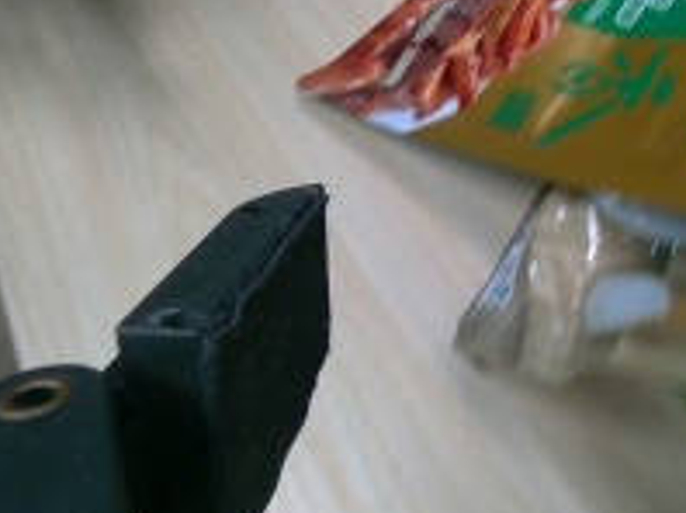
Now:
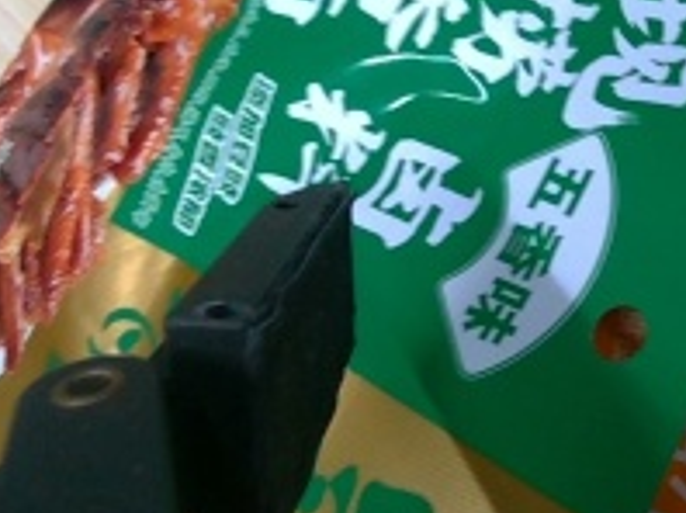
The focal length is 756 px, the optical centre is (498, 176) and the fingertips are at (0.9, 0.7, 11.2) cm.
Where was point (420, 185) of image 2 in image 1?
out of view
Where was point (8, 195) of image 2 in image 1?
[460, 22]
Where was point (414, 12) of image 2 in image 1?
out of view
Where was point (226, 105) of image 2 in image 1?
out of view
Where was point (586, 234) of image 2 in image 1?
out of view
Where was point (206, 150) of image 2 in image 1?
out of view
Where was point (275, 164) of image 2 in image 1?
out of view
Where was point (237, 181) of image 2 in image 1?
out of view
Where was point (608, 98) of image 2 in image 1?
out of view
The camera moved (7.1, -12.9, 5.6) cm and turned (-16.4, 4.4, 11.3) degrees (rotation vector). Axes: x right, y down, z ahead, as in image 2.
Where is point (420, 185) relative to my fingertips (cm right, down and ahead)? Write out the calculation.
Match in image 1: out of view, so can't triangulate
Depth by eye ≈ 12.9 cm
Right of the camera = (x - centre x) × depth / focal length = (420 - 498) × 12.9 / 756 = -1.3 cm
Down from the camera = (y - centre y) × depth / focal length = (185 - 176) × 12.9 / 756 = 0.2 cm
Offset = (right, down, depth) - fingertips = (-1.3, 0.2, 12.9) - (0.9, 0.7, 11.2) = (-2.2, -0.5, 1.7) cm
Is that point where the fingertips would close? no
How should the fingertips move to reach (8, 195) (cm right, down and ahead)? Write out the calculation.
Match in image 1: (460, 22)
Lens distortion: small
Corrected for the turn = (460, 22) rotated by (16.4, -4.4, -11.3) degrees = (338, -207)
Parallax in y = -207 - 195 = -402 px
Pixels from centre = -207 - 176 = -383 px
Depth = (focal length × move down - pixels from centre × move ahead) / parallax = (756 × (-12.9) - (-383) × 5.6) / (-402) = (-9752.4 - (-2144.8)) / (-402) = -7607.6 / (-402) = 18.9 cm
Right of the camera ≈ -12.4 cm
Down from the camera ≈ 0.5 cm
Offset = (right, down, depth) - fingertips = (-12.4, 0.5, 18.9) - (0.9, 0.7, 11.2) = (-13.3, -0.2, 7.7) cm
Is that point where the fingertips would close? no
